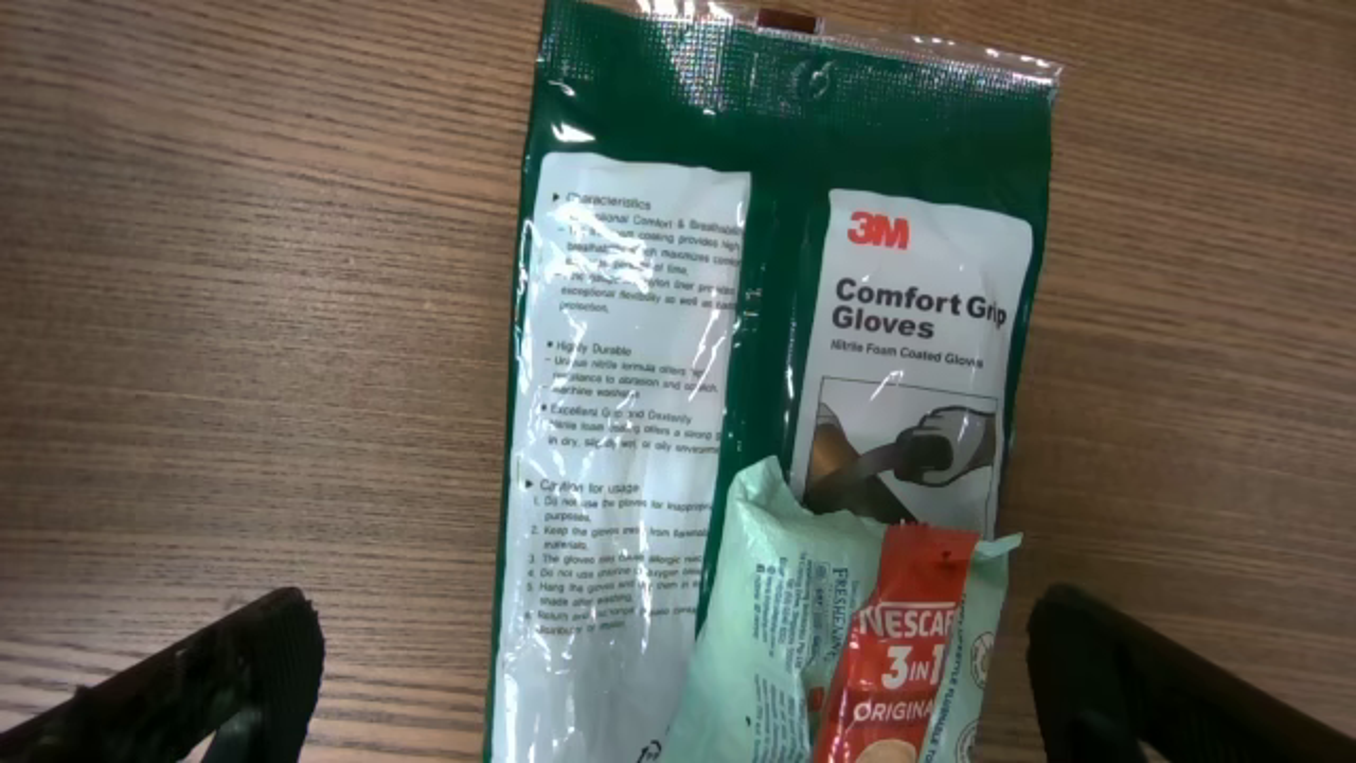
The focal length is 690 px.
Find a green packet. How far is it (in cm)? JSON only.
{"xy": [789, 166], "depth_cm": 17.1}
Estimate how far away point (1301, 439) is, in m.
0.21
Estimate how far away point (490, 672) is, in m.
0.17
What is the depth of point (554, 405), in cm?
16.4
